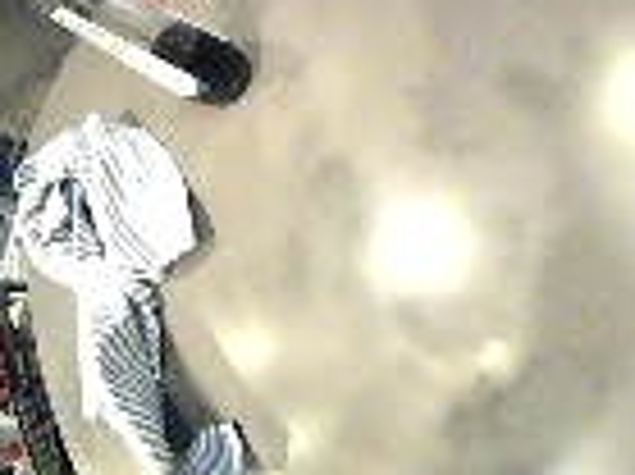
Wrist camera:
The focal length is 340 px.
Pixel (532, 262) lies at roughly 146 millimeters from the camera.
Pixel (619, 294) sits 120 millimeters from the camera.
Pixel (189, 139) lies at roughly 311 millimeters from the camera.
In this image, the depth of pixel (344, 427) is roughly 203 millimeters.
Pixel (436, 212) lies at a distance from pixel (619, 294) of about 103 millimeters.
Pixel (555, 395) is at a depth of 135 millimeters.
The vector from pixel (189, 139) to pixel (344, 427) has a length of 268 millimeters.
